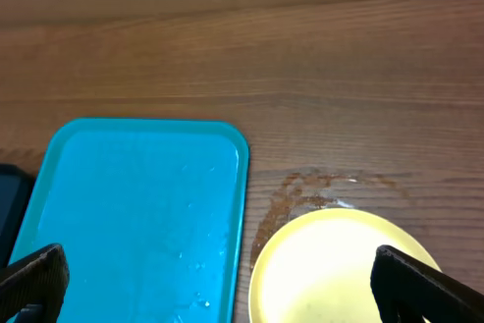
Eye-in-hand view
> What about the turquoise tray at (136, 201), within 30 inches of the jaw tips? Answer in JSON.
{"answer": true}
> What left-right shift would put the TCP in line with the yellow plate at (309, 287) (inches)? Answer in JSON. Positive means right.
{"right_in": 3.7}
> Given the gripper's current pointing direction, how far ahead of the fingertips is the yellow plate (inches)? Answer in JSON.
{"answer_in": 6.6}
